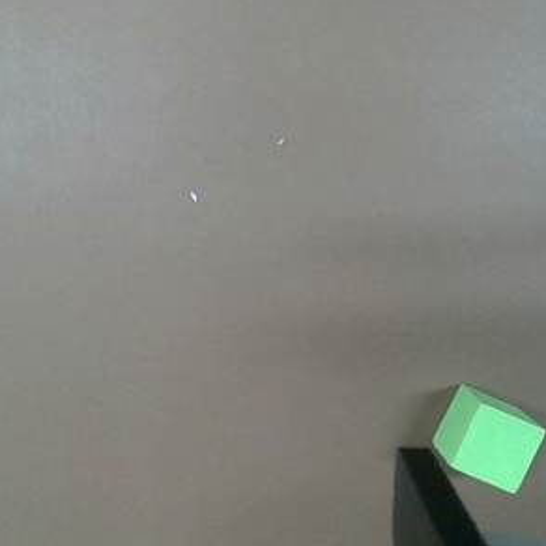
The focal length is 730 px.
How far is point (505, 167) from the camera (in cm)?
64.3
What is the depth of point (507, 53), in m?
0.636
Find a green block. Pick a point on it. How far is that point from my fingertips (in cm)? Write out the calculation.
Where the fingertips would meet: at (182, 484), depth ≈ 16.4 cm
Green block: at (487, 436), depth ≈ 59.9 cm
Forward = object depth − fingertip depth = 59.9 − 16.4 = 43.5 cm
Right of the fingertips ≈ 22.5 cm
Down from the fingertips ≈ 12.6 cm
Distance = √(forward² + right² + down²) = √(43.5² + 22.5² + 12.6²) = 50.6 cm
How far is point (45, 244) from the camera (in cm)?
64.1
